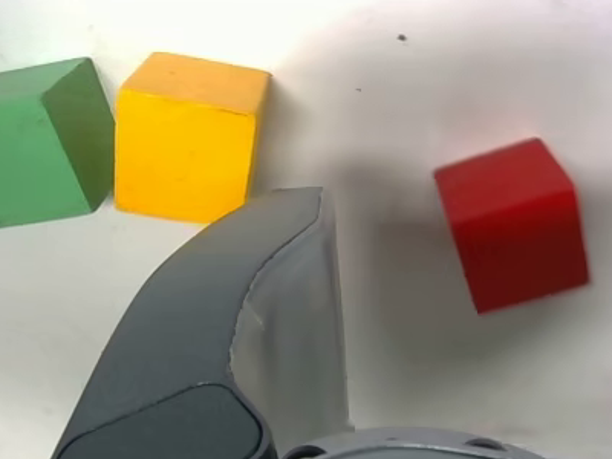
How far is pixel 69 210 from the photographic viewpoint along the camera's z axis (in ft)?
0.619

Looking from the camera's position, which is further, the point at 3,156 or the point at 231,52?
the point at 231,52

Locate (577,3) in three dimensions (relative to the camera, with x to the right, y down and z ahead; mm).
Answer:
(86, -71, 187)

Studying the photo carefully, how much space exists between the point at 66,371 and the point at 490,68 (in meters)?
0.228

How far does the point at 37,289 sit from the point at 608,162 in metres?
0.235

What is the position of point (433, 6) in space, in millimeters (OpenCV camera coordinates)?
(40, -70, 190)

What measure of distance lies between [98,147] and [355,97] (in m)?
0.088

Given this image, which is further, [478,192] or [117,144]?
[478,192]

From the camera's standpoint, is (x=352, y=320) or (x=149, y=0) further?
(x=352, y=320)

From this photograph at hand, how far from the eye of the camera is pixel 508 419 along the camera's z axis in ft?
0.941

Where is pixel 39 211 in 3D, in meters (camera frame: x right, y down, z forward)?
(-0.084, -0.005, 0.189)

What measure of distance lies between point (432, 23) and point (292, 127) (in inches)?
2.29

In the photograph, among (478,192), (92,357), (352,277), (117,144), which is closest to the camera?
(117,144)

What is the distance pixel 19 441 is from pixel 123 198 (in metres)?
0.199

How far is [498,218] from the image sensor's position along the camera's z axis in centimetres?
18.6

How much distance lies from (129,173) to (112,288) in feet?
0.297

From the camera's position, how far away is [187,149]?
0.176 m

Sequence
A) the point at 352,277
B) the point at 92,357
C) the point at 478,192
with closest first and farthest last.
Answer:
1. the point at 478,192
2. the point at 352,277
3. the point at 92,357

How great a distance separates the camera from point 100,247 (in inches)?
9.63

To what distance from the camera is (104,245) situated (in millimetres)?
244

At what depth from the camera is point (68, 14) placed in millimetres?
197

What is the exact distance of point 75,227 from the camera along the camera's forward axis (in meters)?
0.240

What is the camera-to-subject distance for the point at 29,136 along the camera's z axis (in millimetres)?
176
